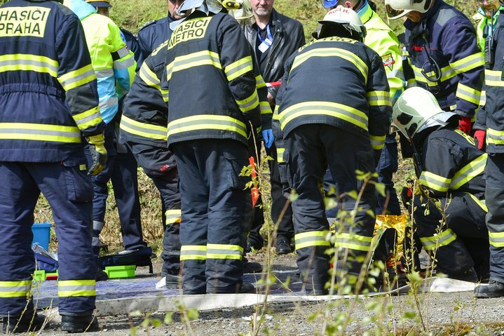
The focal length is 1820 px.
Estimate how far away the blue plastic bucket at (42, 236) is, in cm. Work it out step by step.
Edge pixels: (46, 221), (46, 250)
Actual span ≈ 25.9 cm
Span in the image = 250 − 221 = 29 px
Distance from the camera = focal length × actual span ÷ span in the image = 1820 × 25.9 ÷ 29 = 1625.4 cm
